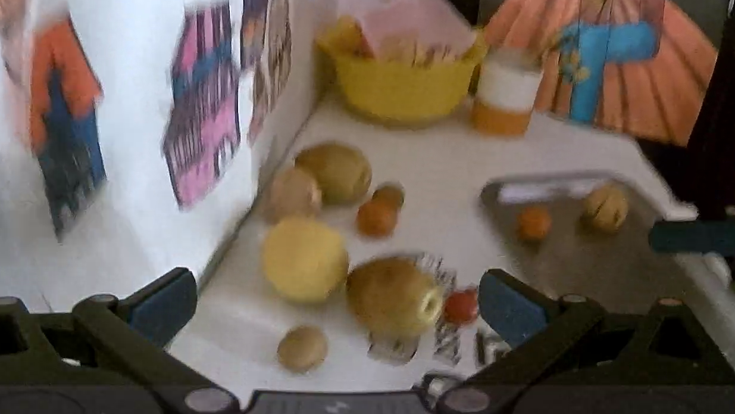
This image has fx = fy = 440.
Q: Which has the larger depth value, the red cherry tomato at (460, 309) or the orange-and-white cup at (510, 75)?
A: orange-and-white cup
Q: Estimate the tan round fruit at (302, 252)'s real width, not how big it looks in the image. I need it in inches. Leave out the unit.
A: 2.2
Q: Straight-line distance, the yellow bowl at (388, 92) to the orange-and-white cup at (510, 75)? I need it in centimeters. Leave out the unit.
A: 15.3
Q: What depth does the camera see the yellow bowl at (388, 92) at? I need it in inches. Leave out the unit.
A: 19.5
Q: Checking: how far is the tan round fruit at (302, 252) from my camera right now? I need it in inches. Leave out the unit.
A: 10.6
